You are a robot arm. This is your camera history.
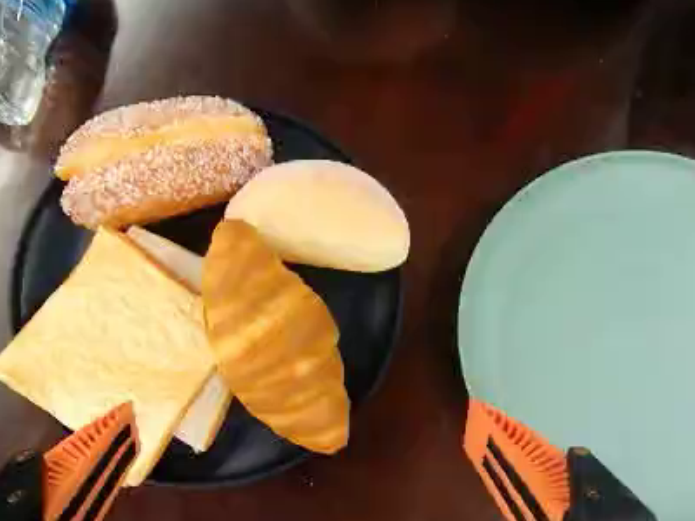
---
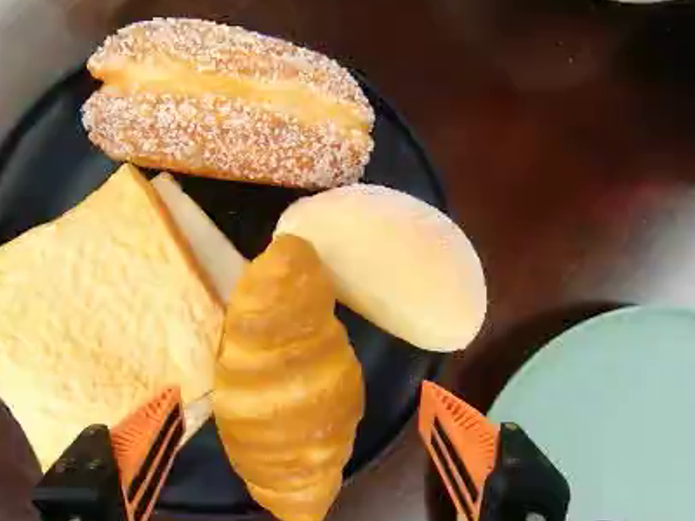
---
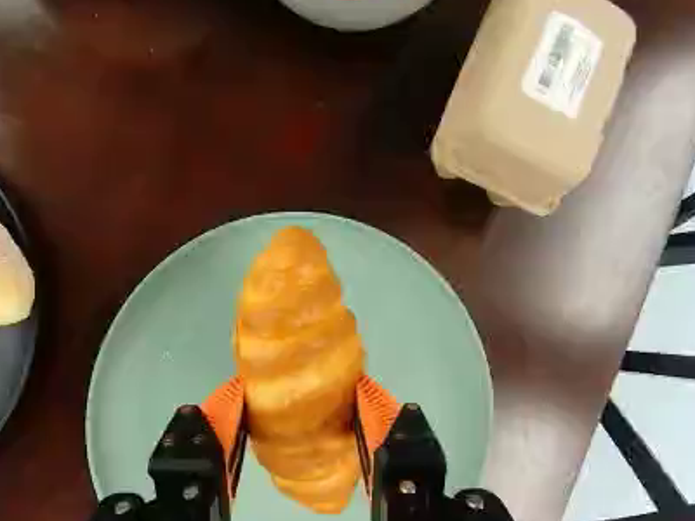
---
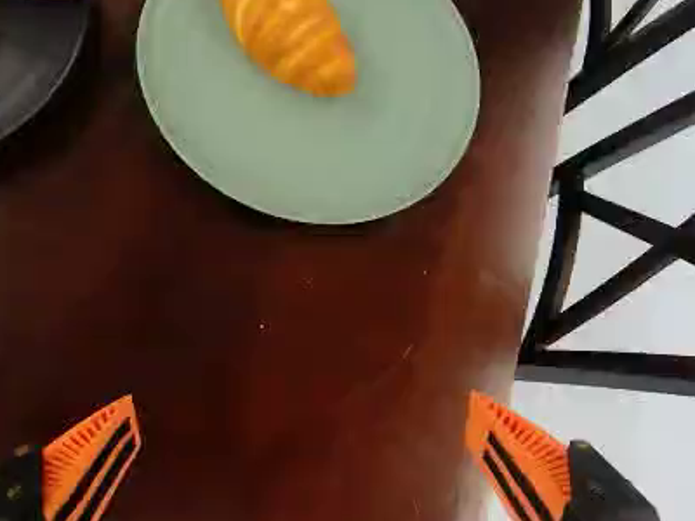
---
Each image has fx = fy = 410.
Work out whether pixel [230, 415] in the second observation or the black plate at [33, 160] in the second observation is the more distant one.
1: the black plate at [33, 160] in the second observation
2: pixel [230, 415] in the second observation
1
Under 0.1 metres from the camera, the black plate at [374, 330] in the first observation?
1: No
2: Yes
1
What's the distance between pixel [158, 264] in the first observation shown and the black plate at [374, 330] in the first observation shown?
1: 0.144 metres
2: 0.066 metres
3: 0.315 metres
1
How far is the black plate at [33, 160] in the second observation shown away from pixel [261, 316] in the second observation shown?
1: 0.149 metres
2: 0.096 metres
1
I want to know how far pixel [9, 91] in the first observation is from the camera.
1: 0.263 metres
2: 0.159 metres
1
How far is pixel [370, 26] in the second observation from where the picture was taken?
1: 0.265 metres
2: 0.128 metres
1
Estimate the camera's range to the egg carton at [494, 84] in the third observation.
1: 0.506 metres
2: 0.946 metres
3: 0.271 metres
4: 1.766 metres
3
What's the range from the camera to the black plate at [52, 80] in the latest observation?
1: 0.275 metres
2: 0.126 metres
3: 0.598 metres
1
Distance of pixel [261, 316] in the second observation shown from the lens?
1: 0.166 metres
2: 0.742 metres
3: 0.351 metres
1
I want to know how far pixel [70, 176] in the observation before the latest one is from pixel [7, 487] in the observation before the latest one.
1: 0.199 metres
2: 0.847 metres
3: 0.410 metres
1
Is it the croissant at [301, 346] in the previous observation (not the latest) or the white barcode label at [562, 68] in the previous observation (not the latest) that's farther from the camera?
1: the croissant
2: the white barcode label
2
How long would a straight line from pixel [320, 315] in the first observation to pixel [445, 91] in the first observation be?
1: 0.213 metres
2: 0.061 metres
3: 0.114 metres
1
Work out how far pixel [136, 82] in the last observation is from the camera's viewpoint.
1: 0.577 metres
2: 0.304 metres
2
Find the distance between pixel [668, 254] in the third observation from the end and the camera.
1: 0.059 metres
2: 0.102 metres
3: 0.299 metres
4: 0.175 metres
3
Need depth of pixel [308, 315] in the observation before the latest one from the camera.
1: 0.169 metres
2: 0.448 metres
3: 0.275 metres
1
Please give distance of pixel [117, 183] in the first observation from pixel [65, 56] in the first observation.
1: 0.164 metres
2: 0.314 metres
1
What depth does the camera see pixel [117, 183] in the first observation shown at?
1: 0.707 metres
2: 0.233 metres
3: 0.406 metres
2
